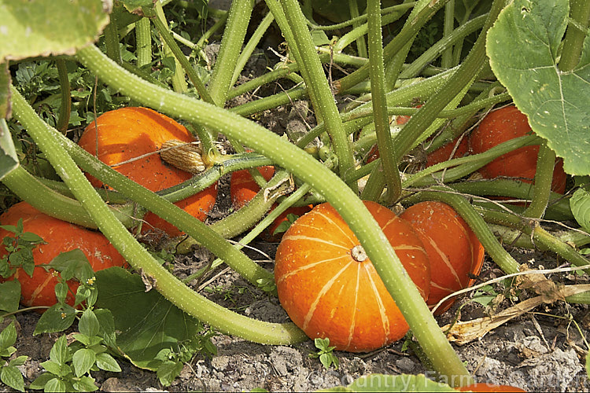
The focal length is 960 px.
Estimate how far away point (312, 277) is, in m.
1.303
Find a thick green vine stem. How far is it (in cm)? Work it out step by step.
Location: (315, 181)
Opposite edges: (89, 45), (470, 376)
Size in pixels = sqrt((470 - 89)^2 + (376 - 45)^2) = 505 px
Physical size ≈ 56.9 cm
Distance = focal length * physical size / size in pixels = 960 * 56.9 / 505 = 108.2 cm
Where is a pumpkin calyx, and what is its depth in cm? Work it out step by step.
Location: (183, 156)
Opposite edges: (161, 147), (205, 166)
Size in pixels = sqrt((205 - 161)^2 + (166 - 147)^2) = 48 px
Physical size ≈ 7.6 cm
Distance = focal length * physical size / size in pixels = 960 * 7.6 / 48 = 152.0 cm
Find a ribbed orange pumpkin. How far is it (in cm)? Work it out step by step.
Location: (345, 278)
Opposite edges: (282, 240), (407, 324)
Size in pixels = sqrt((407 - 282)^2 + (324 - 240)^2) = 151 px
Physical size ≈ 20.4 cm
Distance = focal length * physical size / size in pixels = 960 * 20.4 / 151 = 129.7 cm
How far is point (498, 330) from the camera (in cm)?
135.4
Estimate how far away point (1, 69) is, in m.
0.979
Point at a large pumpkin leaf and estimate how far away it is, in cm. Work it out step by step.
Location: (141, 317)
Opposite edges: (98, 271), (172, 348)
Size in pixels = sqrt((172 - 98)^2 + (348 - 271)^2) = 107 px
Physical size ≈ 14.9 cm
Distance = focal length * physical size / size in pixels = 960 * 14.9 / 107 = 133.7 cm
